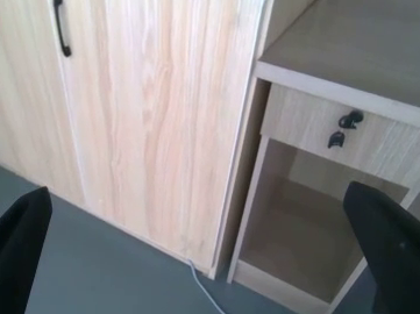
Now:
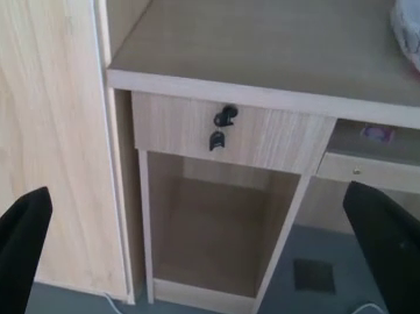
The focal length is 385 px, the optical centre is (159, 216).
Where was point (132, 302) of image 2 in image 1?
[211, 277]
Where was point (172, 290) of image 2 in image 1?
[252, 275]
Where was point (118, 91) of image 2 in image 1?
[260, 80]
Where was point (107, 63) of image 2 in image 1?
[258, 55]
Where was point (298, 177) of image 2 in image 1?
[406, 190]
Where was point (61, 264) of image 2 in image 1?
[162, 224]
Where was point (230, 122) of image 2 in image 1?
[354, 126]
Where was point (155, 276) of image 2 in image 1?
[240, 257]
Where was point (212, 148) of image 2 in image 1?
[330, 146]
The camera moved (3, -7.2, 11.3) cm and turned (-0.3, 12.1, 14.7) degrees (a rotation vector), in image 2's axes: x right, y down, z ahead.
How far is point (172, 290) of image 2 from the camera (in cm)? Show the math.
In image 1: (252, 275)
Lens distortion: small
Corrected for the turn = (252, 275) rotated by (0.3, -12.1, -14.7) degrees = (181, 257)
Disparity in y = 257 - 290 = -33 px
Pixels from centre = 257 - 216 = 41 px
Depth = (focal length · move down - pixels from centre · move ahead) / disparity = (385 · (-7.2) - 41 · 11.3) / (-33) = (-2772 - 463.3) / (-33) = -3235.3 / (-33) = 98.0 cm
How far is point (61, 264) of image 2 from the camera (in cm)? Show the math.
In image 1: (162, 224)
Lens distortion: small
Corrected for the turn = (162, 224) rotated by (0.3, -12.1, -14.7) degrees = (82, 232)
Disparity in y = 232 - 264 = -32 px
Pixels from centre = 232 - 216 = 16 px
Depth = (focal length · move down - pixels from centre · move ahead) / disparity = (385 · (-7.2) - 16 · 11.3) / (-32) = (-2772 - 180.8) / (-32) = -2952.8 / (-32) = 92.3 cm
